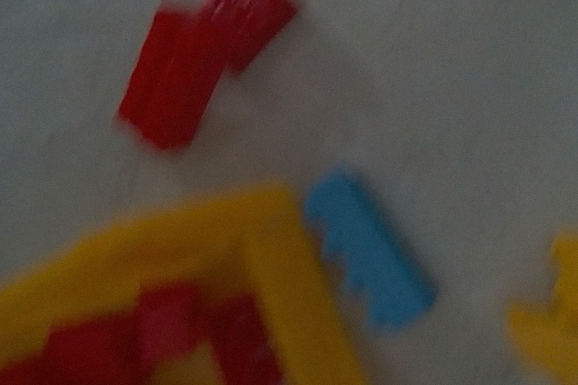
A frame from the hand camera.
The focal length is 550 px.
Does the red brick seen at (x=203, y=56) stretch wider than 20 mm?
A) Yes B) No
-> A)
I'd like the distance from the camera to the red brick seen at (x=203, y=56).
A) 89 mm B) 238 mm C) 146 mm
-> B)
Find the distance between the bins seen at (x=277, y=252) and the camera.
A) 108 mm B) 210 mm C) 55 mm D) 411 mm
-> B)
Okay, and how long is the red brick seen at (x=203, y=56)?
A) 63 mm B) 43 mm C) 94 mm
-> A)
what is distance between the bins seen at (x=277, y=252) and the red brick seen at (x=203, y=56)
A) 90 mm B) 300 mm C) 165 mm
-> A)
